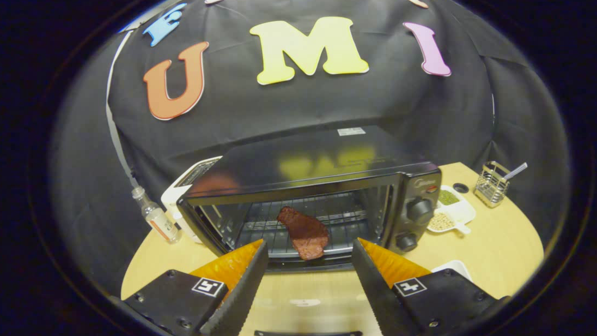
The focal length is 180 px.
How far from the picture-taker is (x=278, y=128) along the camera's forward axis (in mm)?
555

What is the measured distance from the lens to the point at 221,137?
0.569 m

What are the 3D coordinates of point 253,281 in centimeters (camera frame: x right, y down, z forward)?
(-3.3, 8.8, 9.2)

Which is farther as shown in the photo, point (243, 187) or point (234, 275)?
point (243, 187)

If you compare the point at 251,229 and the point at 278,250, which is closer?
the point at 278,250

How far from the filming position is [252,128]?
1.832 ft

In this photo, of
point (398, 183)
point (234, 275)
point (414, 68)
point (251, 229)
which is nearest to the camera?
point (234, 275)

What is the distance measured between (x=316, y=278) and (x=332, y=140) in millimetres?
258

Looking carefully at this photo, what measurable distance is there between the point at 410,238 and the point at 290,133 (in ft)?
1.571

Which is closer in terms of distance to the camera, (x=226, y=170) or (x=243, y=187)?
(x=243, y=187)

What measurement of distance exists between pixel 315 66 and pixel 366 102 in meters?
0.219

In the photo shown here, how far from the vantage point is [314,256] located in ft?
0.729

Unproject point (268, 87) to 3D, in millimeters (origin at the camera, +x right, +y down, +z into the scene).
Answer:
(-98, -295, 506)

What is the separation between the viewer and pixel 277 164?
0.743ft

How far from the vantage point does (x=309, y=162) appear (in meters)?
0.213

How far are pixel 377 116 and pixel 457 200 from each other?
1.279ft

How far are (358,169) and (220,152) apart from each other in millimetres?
543

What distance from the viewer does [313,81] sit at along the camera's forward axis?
1.612ft

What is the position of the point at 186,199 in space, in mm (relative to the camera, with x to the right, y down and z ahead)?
(-147, 45, 192)

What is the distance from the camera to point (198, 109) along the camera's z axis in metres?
0.528

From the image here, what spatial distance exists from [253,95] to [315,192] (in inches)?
19.26

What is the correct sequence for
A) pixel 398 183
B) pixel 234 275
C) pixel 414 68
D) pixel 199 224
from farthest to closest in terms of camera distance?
pixel 414 68
pixel 199 224
pixel 398 183
pixel 234 275

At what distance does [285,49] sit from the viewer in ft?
1.474
